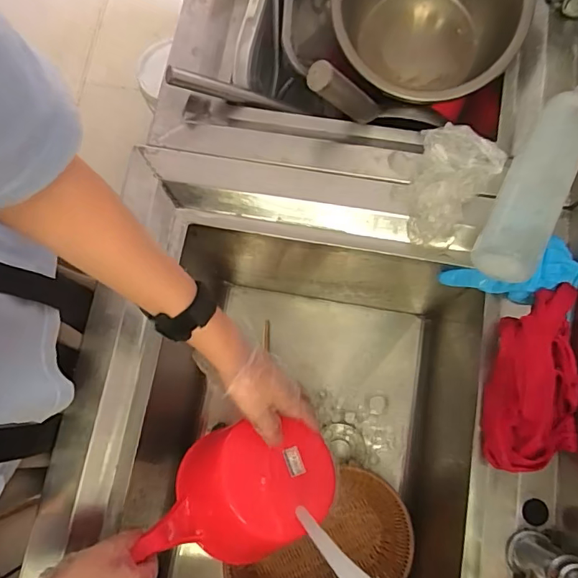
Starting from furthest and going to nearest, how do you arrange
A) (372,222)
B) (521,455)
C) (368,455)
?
(368,455), (372,222), (521,455)

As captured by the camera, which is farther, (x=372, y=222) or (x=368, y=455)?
(x=368, y=455)

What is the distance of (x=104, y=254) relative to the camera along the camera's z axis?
1.125 ft

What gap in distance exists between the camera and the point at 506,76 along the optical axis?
0.646 meters

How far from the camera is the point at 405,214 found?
1.833ft

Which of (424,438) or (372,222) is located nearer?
(372,222)

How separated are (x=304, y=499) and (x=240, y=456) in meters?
0.082

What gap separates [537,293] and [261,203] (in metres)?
0.337

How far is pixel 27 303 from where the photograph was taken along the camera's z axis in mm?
414

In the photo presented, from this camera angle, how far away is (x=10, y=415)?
39.2cm

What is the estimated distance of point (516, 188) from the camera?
0.505m

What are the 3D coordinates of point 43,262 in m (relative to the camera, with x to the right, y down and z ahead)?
(-0.242, -0.025, 0.462)

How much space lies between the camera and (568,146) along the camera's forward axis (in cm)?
48.9

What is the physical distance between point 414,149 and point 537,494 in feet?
1.399

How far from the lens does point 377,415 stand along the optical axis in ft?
2.447

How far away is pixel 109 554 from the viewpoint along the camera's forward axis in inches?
15.99

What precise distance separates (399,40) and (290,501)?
67.9cm

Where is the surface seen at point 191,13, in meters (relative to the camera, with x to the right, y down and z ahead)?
(-0.132, -0.372, 0.659)

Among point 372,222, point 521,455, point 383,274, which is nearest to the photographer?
point 521,455

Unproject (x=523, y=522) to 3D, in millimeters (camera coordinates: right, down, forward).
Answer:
(245, 244, 457)

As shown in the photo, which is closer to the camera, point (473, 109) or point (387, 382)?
point (473, 109)

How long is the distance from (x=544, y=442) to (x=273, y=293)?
481 mm

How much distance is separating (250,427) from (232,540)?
116 millimetres
